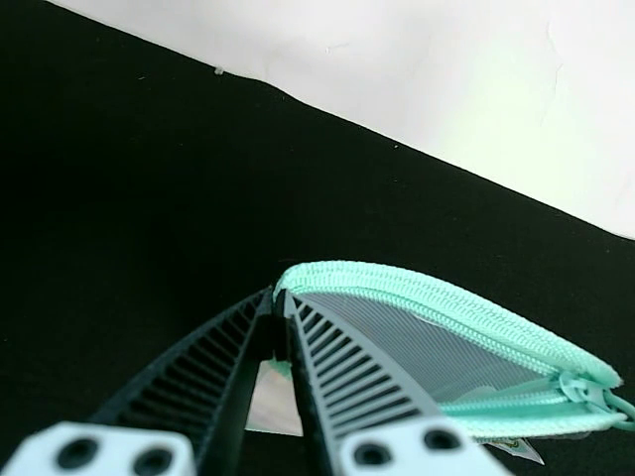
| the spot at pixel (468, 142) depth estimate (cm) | 25.4 |
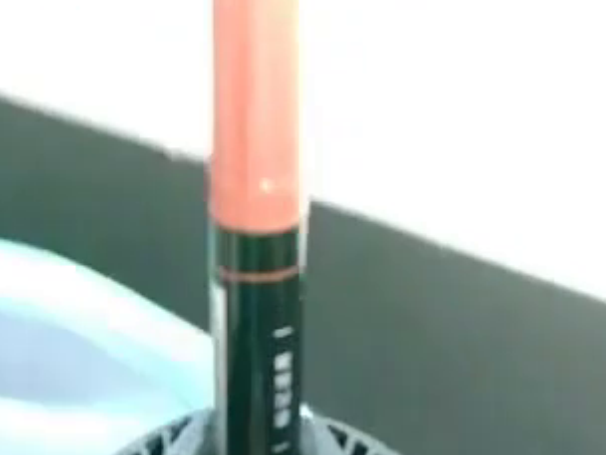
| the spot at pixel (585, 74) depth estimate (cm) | 40.6 |
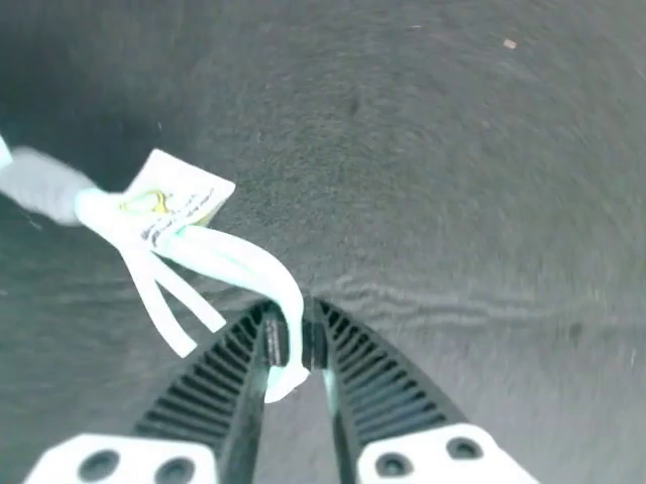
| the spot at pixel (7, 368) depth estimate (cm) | 17.5 |
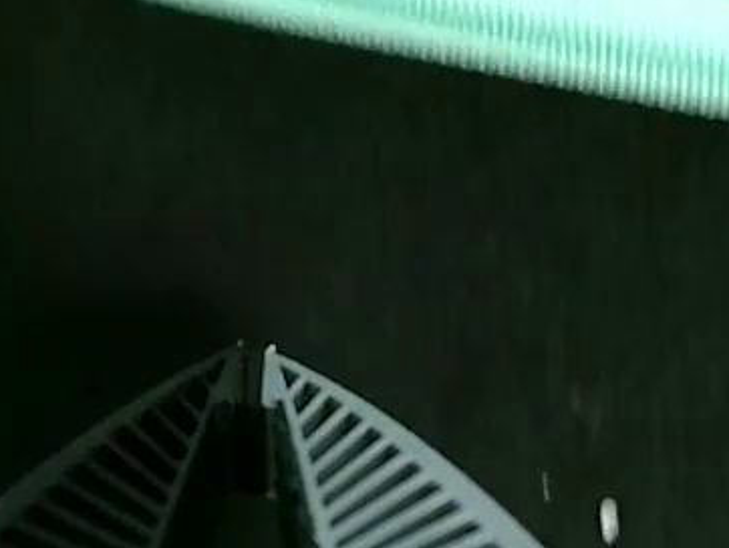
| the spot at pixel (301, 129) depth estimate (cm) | 15.6 |
